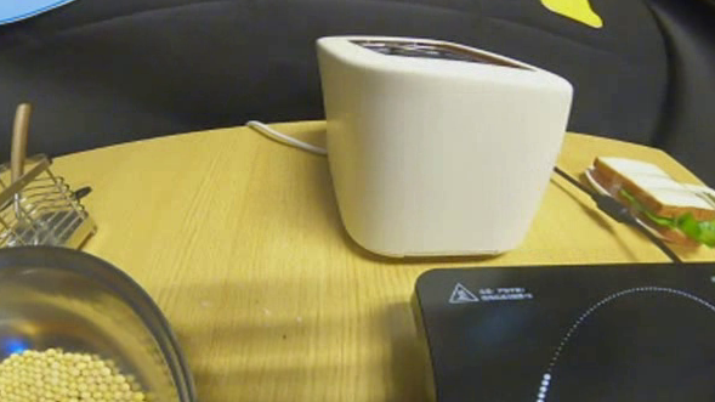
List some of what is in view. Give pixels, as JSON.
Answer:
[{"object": "flat black induction cooktop", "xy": [601, 388]}]

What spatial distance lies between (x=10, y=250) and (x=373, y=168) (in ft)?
0.703

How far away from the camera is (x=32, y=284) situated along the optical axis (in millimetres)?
142

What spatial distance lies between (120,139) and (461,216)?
1.888 feet

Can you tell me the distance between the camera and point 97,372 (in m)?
0.142

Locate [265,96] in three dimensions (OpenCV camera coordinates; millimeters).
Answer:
(-129, -197, 553)

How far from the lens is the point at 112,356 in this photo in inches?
5.84

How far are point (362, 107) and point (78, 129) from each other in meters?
0.572

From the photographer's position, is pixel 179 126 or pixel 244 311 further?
pixel 179 126

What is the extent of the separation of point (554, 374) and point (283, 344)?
0.516 ft

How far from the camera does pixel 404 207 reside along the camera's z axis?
8.47 inches

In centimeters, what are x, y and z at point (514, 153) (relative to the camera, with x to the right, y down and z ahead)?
(9.3, -3.9, 19.4)

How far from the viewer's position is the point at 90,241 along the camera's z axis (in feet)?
0.909

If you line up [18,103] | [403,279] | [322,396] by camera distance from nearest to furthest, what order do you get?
[322,396] < [403,279] < [18,103]

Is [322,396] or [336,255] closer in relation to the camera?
[322,396]

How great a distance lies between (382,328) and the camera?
20.7cm

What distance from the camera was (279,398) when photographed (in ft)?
0.535

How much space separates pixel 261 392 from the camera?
16.5 cm
